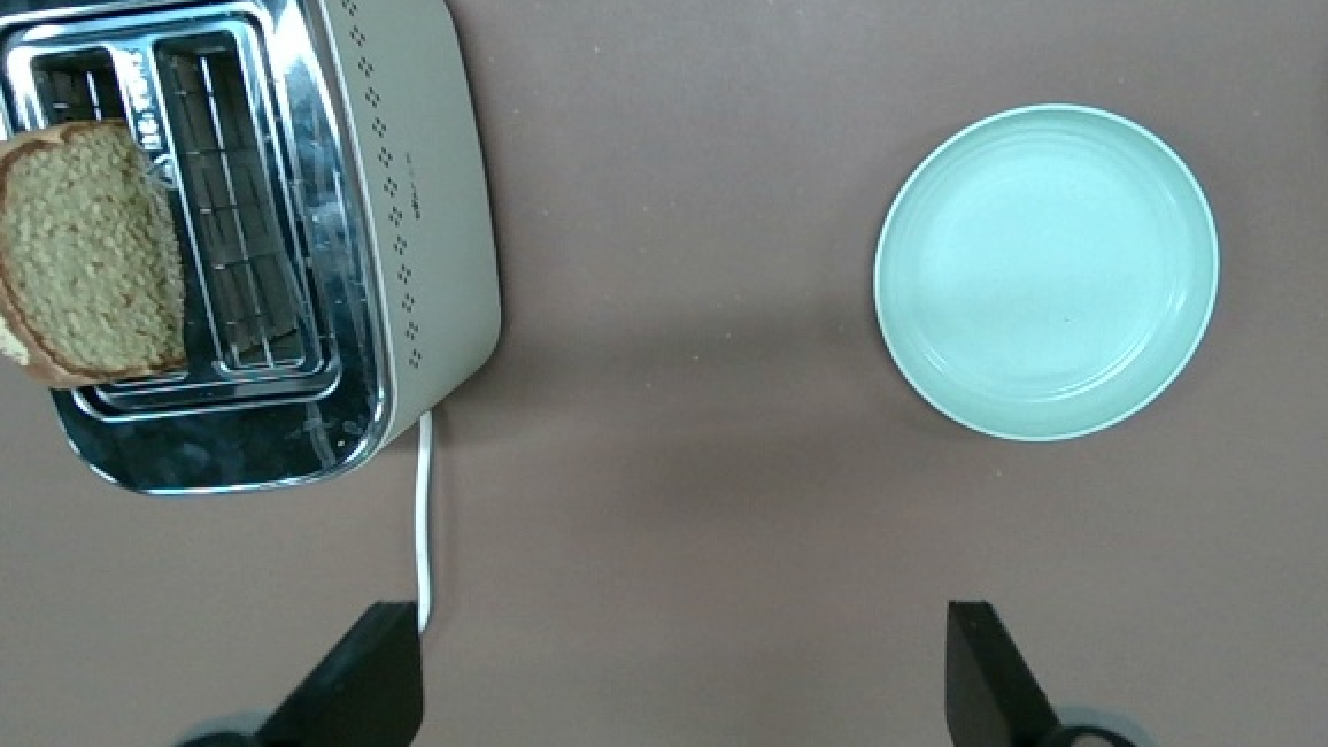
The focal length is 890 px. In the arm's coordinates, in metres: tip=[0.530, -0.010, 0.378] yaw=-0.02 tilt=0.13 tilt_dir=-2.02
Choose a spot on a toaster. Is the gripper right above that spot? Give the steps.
Toaster: pixel (279, 65)
Spot straight below the gripper: (759, 255)
Gap right in the picture ≈ -0.183 m
Gap up in the picture ≈ 0.111 m
Picture right, in the arm's axes = (cos(yaw), sin(yaw)) = (cos(-0.02), sin(-0.02)) = (1.000, -0.020)
Picture up, in the arm's axes = (-sin(yaw), cos(yaw)) = (0.020, 1.000)
Move = gap right * picture right + gap up * picture up = -0.183 * (1.000, -0.020) + 0.111 * (0.020, 1.000) = (-0.181, 0.115) m
New position = tip + move = (0.530, -0.010) + (-0.181, 0.115) = (0.349, 0.105) m
Distance to move = sqrt((-0.181)^2 + 0.115^2) = 0.214 m
Lined up (within 0.02 m)? 0.214 >= 0.02, so no
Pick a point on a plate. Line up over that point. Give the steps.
Plate: pixel (1048, 249)
Spot straight below the gripper: (759, 255)
Gap right in the picture ≈ 0.174 m
Gap up in the picture ≈ 0.002 m
Picture right, in the arm's axes = (cos(yaw), sin(yaw)) = (cos(-0.02), sin(-0.02)) = (1.000, -0.020)
Picture up, in the arm's axes = (-sin(yaw), cos(yaw)) = (0.020, 1.000)
Move = gap right * picture right + gap up * picture up = 0.174 * (1.000, -0.020) + 0.002 * (0.020, 1.000) = (0.174, -0.001) m
New position = tip + move = (0.530, -0.010) + (0.174, -0.001) = (0.704, -0.011) m
Distance to move = sqrt(0.174^2 + (-0.001)^2) = 0.174 m
Lined up before the move (within 0.02 m)? 0.174 >= 0.02, so no
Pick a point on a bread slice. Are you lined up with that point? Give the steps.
Bread slice: pixel (88, 244)
Spot straight below the gripper: (759, 255)
Gap right in the picture ≈ -0.264 m
Gap up in the picture ≈ 0.042 m
Picture right, in the arm's axes = (cos(yaw), sin(yaw)) = (cos(-0.02), sin(-0.02)) = (1.000, -0.020)
Picture up, in the arm's axes = (-sin(yaw), cos(yaw)) = (0.020, 1.000)
Move = gap right * picture right + gap up * picture up = -0.264 * (1.000, -0.020) + 0.042 * (0.020, 1.000) = (-0.263, 0.047) m
New position = tip + move = (0.530, -0.010) + (-0.263, 0.047) = (0.267, 0.037) m
Distance to move = sqrt((-0.263)^2 + 0.047^2) = 0.267 m
Lined up (within 0.02 m)? 0.267 >= 0.02, so no
